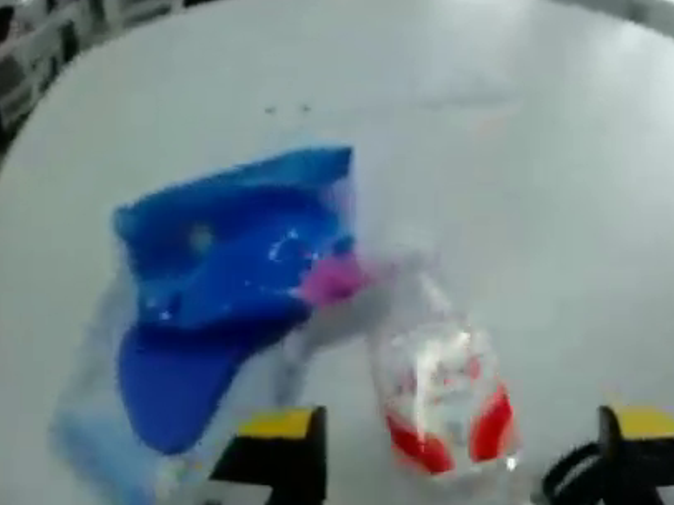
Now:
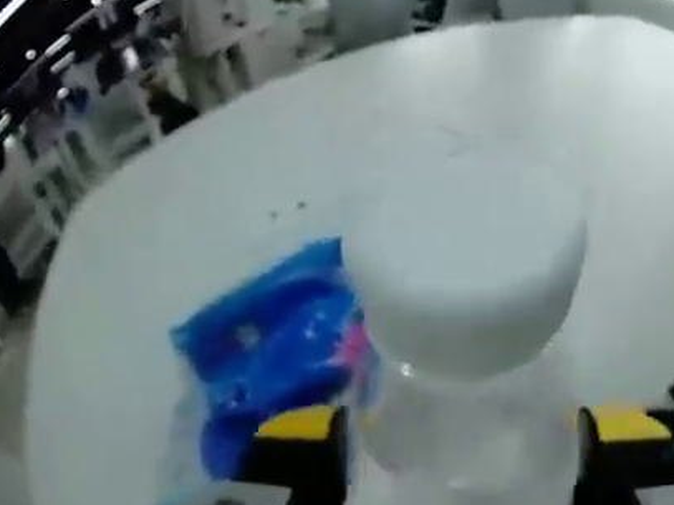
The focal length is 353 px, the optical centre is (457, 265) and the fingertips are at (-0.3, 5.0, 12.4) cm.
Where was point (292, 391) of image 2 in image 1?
[234, 316]
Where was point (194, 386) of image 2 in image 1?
[126, 282]
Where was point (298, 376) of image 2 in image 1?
[247, 301]
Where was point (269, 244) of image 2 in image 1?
[258, 140]
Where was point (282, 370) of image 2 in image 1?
[230, 288]
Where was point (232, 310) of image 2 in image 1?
[187, 203]
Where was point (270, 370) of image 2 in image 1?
[216, 285]
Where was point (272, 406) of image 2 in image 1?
[209, 329]
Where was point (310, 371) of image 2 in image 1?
[263, 298]
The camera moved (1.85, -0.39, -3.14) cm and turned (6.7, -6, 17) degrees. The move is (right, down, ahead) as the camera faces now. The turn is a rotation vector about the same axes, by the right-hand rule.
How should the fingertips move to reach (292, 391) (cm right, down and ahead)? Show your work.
Match in image 1: (234, 316)
Lens distortion: too large to triangulate
Depth by eye: about 17.8 cm
Right of the camera: about -9.6 cm
Down from the camera: about 7.3 cm
From the fingertips = (right, down, depth) - fingertips = (-9.6, 7.3, 17.8) - (-0.3, 5.0, 12.4) = (-9.3, 2.3, 5.4) cm
Between the fingers? no
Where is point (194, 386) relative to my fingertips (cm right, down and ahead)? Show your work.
Match in image 1: (126, 282)
Lens distortion: too large to triangulate
Depth by eye: about 18.8 cm
Right of the camera: about -18.8 cm
Down from the camera: about 8.7 cm
From the fingertips = (right, down, depth) - fingertips = (-18.8, 8.7, 18.8) - (-0.3, 5.0, 12.4) = (-18.5, 3.7, 6.4) cm
Between the fingers? no
